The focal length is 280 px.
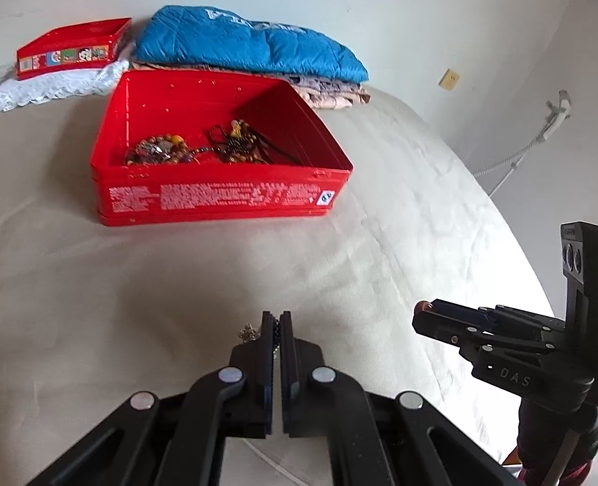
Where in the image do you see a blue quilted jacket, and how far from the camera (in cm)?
(247,44), 41.8 cm

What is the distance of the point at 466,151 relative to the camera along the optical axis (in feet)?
4.30

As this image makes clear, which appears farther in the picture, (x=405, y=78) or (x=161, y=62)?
(x=405, y=78)

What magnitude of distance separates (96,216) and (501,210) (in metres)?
1.57

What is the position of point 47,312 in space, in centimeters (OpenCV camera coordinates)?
(-19.2, 5.2, 14.7)

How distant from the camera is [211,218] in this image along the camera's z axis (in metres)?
0.26

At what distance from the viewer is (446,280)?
34.3 centimetres

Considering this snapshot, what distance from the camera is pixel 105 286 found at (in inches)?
7.16

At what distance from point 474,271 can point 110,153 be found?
0.53 meters

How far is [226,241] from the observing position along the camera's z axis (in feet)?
0.83

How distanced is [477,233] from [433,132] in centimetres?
47.7

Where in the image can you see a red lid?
[68, 51]

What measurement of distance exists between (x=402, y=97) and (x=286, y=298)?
1.02 m

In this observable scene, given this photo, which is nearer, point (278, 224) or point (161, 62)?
point (278, 224)

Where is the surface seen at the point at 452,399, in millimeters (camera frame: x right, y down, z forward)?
(168, 164, 234)

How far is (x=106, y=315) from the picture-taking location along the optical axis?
0.556 feet

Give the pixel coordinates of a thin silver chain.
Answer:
[248, 332]

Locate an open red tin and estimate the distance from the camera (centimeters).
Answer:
[219,199], 24.4 centimeters

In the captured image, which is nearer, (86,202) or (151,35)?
(86,202)

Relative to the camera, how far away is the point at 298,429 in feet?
0.21

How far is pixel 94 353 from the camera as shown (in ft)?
0.49
